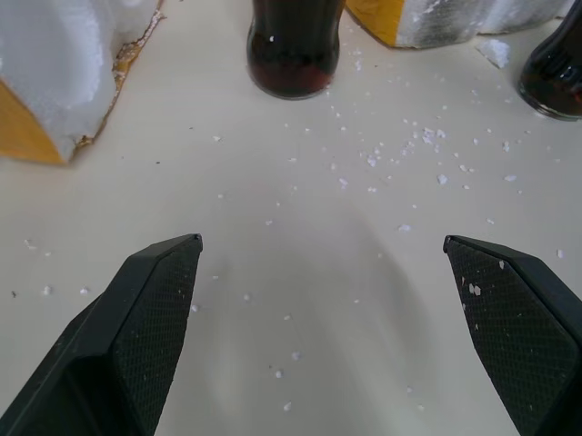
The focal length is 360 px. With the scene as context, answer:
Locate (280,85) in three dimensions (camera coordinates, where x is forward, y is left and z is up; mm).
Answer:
(213, 6, 79)

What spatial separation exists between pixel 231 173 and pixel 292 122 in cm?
5.0

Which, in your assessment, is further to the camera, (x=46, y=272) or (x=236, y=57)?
(x=236, y=57)

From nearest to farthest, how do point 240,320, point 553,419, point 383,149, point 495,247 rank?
point 553,419 < point 495,247 < point 240,320 < point 383,149

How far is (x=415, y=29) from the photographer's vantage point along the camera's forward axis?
0.792 ft

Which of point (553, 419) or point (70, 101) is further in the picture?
point (70, 101)

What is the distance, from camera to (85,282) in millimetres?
150

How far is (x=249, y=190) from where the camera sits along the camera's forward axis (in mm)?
179

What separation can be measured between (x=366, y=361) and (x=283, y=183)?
9.2cm

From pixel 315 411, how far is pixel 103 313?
0.319 ft

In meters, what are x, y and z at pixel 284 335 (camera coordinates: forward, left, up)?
(0.144, 0.002, -0.047)

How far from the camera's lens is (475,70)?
0.25 meters

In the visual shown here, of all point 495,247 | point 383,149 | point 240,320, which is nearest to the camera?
point 495,247

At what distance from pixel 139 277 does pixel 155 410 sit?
0.03m

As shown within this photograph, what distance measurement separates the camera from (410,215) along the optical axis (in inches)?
7.06

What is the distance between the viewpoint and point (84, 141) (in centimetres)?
18.5

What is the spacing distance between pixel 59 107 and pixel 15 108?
0.02 metres

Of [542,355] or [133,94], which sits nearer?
[542,355]

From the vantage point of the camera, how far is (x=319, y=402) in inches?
5.24

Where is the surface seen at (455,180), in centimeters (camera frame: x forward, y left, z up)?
(19.4, -8.9, 2.1)

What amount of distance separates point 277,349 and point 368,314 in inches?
1.60

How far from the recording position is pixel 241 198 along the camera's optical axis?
0.578ft

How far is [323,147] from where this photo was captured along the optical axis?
19.8 centimetres
